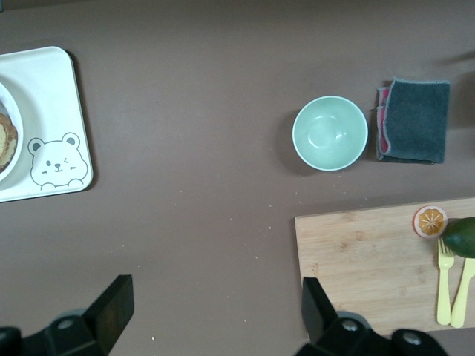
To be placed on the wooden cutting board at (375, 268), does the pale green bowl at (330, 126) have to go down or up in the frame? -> down
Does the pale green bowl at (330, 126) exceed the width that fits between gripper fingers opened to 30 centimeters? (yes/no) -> no
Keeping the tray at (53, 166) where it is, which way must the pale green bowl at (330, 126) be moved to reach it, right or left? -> left
